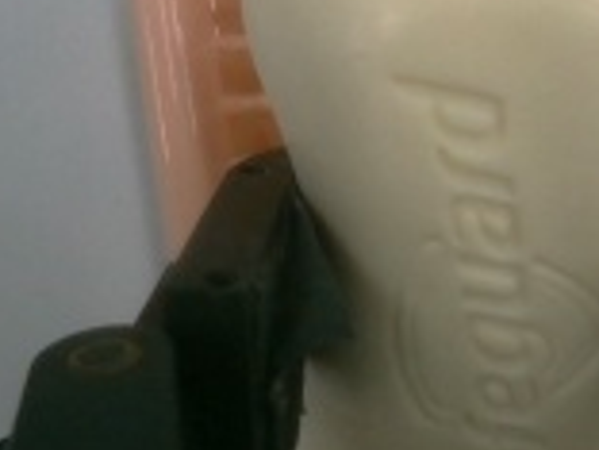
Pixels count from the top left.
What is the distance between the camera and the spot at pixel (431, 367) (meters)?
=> Approximately 0.082 meters
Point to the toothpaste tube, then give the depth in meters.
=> I can't see the toothpaste tube here.
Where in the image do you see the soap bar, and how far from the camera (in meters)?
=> (508, 194), 0.077 meters
